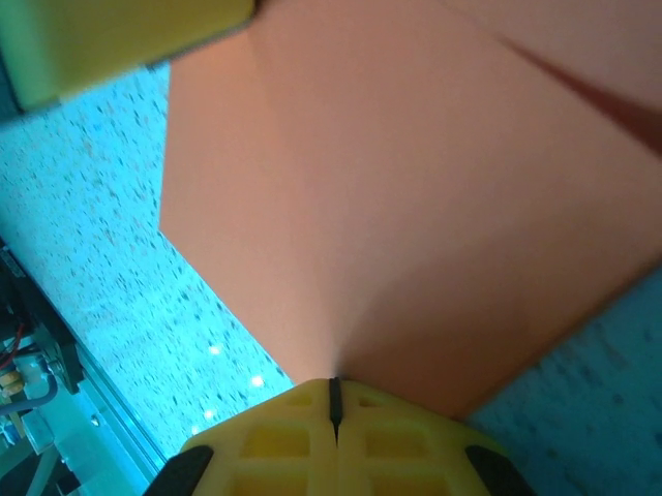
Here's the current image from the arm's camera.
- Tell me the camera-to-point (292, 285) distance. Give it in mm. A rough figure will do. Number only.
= 93
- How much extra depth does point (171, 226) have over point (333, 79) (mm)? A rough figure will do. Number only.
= 57
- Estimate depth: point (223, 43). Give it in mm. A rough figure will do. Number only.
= 80
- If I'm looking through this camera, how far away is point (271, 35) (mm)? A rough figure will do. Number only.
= 71
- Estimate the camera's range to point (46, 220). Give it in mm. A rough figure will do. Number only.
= 222
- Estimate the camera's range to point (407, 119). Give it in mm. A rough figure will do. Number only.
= 60
